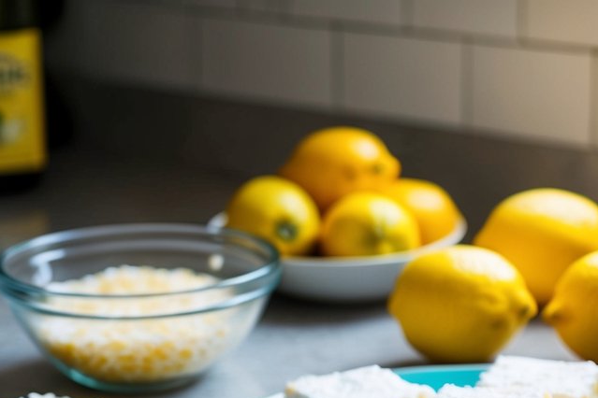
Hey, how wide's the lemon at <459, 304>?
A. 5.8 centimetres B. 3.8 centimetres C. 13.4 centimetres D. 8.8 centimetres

A

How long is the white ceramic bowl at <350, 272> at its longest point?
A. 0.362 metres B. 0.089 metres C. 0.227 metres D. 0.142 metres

D

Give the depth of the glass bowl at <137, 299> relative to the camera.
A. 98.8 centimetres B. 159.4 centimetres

A

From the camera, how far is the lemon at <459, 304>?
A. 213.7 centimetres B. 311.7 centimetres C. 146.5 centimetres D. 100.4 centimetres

D

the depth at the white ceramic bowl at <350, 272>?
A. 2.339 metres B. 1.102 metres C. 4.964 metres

B

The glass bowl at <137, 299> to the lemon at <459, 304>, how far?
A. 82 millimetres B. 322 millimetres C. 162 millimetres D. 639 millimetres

C

